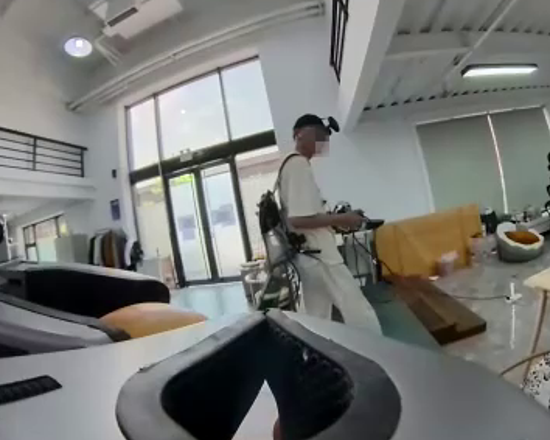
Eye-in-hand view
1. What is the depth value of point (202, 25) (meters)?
roughly 3.337 meters
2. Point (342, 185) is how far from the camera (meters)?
roughly 3.558 meters
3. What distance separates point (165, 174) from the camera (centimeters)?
roughly 427.9 centimeters
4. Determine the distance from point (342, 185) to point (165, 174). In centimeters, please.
roughly 330.7 centimeters
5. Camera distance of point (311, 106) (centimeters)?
roughly 350.7 centimeters
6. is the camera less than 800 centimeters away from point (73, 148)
yes
